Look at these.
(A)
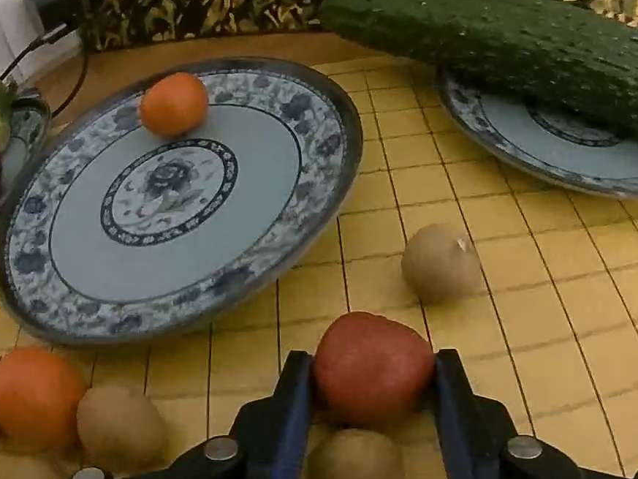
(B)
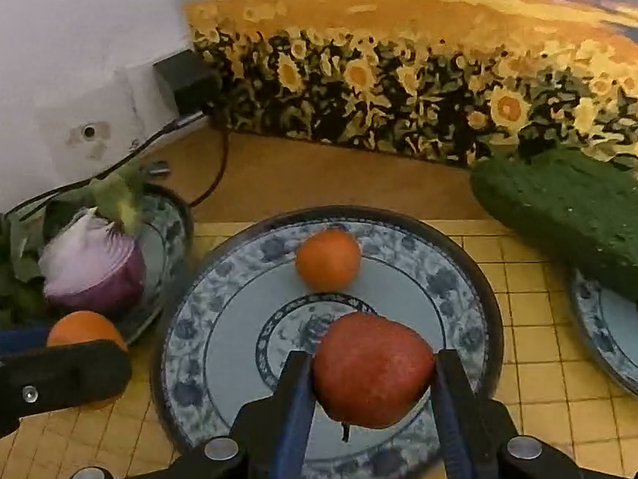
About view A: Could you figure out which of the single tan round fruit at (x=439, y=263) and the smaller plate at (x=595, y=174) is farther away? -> The more distant is the smaller plate.
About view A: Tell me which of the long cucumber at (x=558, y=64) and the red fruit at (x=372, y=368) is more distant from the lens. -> The long cucumber lies farther out.
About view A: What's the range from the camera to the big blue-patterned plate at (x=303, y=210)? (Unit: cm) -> Around 16.3 centimeters.
